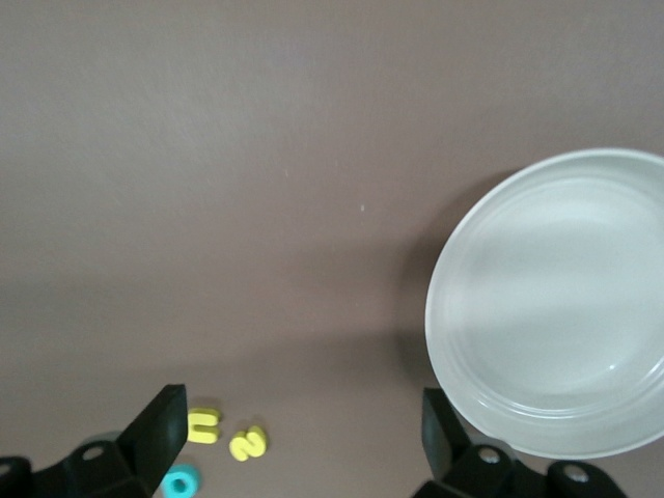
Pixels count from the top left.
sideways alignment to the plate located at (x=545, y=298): 15 cm to the right
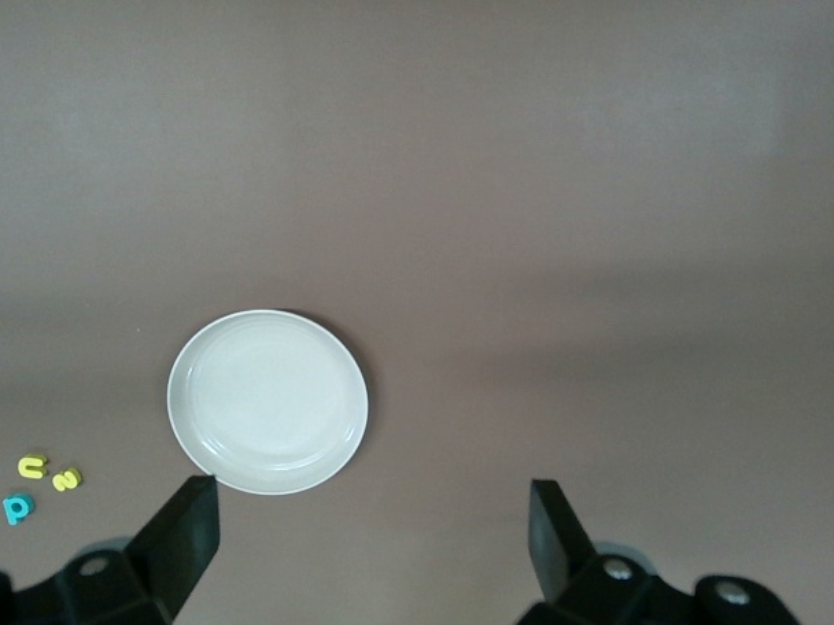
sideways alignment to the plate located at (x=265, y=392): 14 cm to the left
